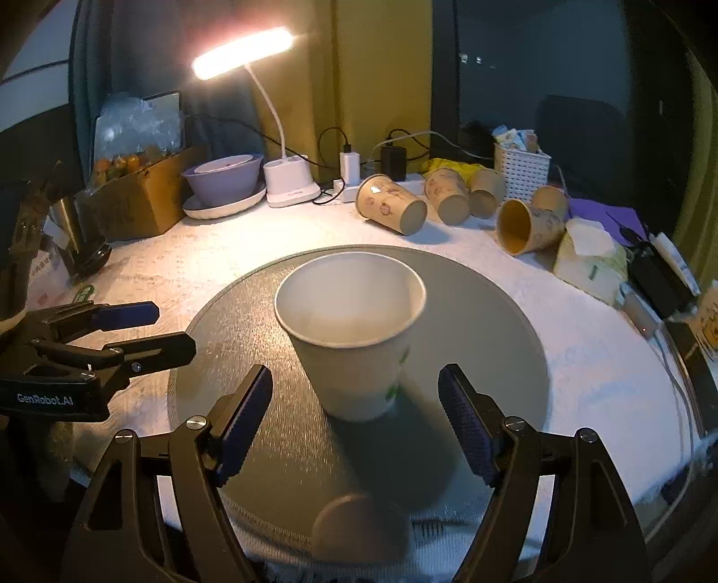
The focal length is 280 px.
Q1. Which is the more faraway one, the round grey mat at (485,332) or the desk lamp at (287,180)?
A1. desk lamp

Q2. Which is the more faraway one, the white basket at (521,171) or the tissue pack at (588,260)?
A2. white basket

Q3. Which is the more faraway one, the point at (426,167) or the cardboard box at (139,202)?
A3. point at (426,167)

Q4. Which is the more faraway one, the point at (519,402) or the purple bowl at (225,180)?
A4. purple bowl at (225,180)

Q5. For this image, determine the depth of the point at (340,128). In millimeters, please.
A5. 448

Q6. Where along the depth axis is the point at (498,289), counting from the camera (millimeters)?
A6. 256

